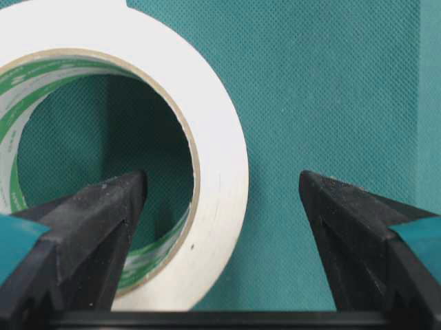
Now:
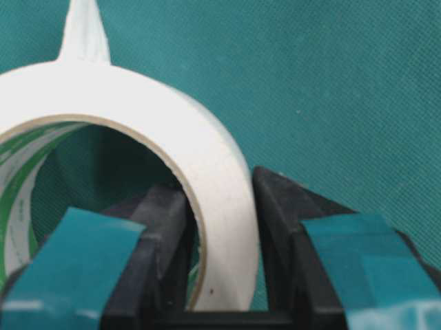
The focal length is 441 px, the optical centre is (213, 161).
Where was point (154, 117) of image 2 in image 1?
[176, 86]
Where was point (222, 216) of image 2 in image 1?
[224, 181]
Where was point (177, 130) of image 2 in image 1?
[194, 100]
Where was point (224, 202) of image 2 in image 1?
[227, 169]
